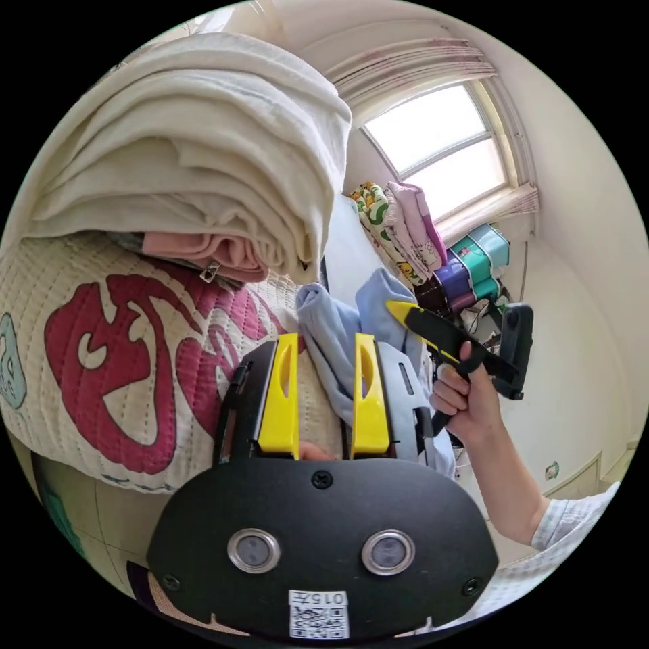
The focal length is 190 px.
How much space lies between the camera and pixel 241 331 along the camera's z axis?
0.150m

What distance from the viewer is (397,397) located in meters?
0.078

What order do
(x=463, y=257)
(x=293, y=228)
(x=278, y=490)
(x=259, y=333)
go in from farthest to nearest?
1. (x=463, y=257)
2. (x=259, y=333)
3. (x=293, y=228)
4. (x=278, y=490)

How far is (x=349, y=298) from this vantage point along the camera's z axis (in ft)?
1.120

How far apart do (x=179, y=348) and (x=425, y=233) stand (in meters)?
1.669

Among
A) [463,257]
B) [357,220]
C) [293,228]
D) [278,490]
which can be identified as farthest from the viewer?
[463,257]

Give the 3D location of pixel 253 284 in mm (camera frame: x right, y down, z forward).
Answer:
(-80, -50, 196)

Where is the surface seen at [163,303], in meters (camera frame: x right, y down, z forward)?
(-0.110, -0.019, 0.099)

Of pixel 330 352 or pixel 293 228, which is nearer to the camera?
pixel 293 228

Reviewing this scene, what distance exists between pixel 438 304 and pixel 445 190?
140.8cm

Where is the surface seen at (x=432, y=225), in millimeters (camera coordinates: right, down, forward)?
(827, -820, 1212)

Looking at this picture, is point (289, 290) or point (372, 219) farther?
point (372, 219)

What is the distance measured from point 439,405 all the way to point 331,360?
136mm

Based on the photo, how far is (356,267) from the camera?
1.549 feet

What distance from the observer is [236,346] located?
5.44 inches

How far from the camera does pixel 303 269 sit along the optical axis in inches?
5.34

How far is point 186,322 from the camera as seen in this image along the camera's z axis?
11.4 cm

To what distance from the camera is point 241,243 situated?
107mm

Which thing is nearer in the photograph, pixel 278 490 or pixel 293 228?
pixel 278 490

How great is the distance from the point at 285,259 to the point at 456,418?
240 mm

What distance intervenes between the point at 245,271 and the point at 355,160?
1.963m

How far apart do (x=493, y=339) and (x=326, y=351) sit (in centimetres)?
232.5

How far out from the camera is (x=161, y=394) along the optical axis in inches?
3.18
